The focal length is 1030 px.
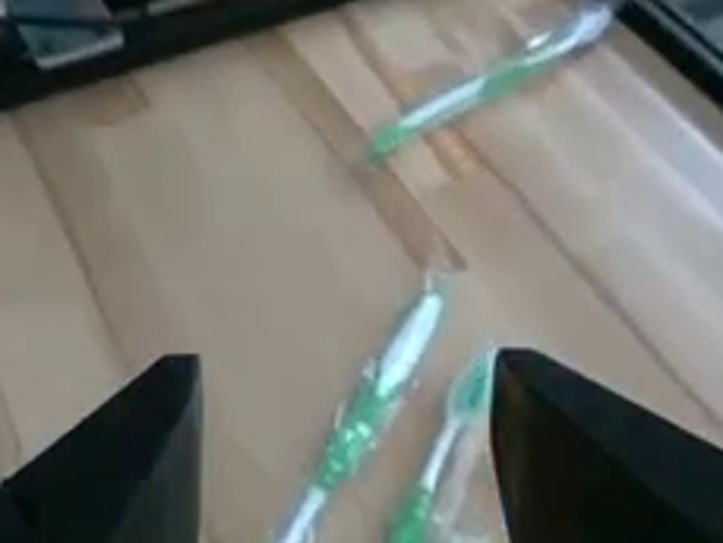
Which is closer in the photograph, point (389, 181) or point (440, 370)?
point (440, 370)

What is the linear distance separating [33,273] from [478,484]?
0.224m

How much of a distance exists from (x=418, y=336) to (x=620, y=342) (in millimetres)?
91

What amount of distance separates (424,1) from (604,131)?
141mm

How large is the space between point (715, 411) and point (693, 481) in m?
0.396

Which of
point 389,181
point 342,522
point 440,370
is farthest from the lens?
point 389,181

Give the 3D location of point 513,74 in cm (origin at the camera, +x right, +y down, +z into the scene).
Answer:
(8.3, -11.0, 57.8)

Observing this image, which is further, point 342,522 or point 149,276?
point 149,276

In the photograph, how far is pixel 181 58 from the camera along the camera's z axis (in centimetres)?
57.4

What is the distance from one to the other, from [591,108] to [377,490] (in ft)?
0.860

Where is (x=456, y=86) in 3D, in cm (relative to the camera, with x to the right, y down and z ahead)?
(5.1, -10.3, 57.4)

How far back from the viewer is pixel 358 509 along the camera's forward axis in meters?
0.412

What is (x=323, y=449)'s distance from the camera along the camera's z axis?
42.6 cm

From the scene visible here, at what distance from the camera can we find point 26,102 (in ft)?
1.785

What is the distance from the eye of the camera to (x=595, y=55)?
59.8cm

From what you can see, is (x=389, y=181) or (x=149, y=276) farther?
(x=389, y=181)

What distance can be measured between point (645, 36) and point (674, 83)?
0.038 m

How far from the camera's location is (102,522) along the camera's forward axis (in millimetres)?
69

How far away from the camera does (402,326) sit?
0.465m

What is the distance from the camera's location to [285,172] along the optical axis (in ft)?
1.720

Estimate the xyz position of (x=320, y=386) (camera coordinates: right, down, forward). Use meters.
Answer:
(-0.019, 0.049, 0.447)

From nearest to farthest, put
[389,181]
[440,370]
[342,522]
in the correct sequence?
1. [342,522]
2. [440,370]
3. [389,181]

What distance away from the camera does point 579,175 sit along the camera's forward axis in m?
0.538
